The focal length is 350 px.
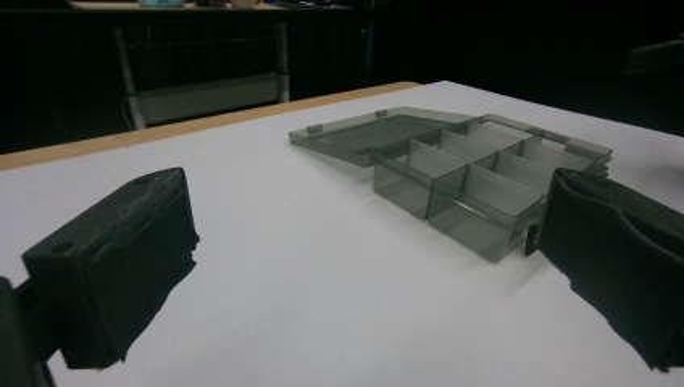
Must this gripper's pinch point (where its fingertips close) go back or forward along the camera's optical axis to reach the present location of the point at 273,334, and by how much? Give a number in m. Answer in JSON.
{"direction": "forward", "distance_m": 0.080}

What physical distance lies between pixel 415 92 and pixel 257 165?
0.42m

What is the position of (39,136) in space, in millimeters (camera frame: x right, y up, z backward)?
(-1185, 226, -1359)

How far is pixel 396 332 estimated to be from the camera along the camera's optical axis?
0.19 m

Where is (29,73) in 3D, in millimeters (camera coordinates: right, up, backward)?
(-1138, 439, -1268)

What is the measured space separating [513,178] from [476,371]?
0.19 m

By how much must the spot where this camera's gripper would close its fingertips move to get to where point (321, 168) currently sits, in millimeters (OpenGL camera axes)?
(-26, 22, -258)

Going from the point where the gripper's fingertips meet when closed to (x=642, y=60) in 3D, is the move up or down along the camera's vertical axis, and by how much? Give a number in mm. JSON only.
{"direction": "up", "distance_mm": 129}

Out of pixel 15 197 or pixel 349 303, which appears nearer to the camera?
pixel 349 303

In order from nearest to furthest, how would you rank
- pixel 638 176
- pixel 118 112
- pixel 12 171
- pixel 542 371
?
pixel 542 371 < pixel 12 171 < pixel 638 176 < pixel 118 112

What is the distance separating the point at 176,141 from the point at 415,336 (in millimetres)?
352

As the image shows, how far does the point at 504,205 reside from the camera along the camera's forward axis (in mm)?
275

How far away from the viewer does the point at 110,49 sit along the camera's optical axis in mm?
1368

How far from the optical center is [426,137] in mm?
353

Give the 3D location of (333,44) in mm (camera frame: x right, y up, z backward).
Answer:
(-39, 638, -1491)

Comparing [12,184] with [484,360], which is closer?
[484,360]

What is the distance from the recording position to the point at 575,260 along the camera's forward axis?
8.3cm

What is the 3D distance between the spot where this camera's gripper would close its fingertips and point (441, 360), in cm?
12.5

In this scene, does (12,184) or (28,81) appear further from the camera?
(28,81)

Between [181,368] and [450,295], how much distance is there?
0.511 feet

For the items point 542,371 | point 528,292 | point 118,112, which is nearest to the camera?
point 542,371

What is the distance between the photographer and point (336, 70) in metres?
1.55

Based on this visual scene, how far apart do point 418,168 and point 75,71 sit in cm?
155.8

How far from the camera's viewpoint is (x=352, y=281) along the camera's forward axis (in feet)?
0.74

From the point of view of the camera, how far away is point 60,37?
1.27m

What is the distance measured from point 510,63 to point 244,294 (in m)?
1.00

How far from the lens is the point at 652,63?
0.35m
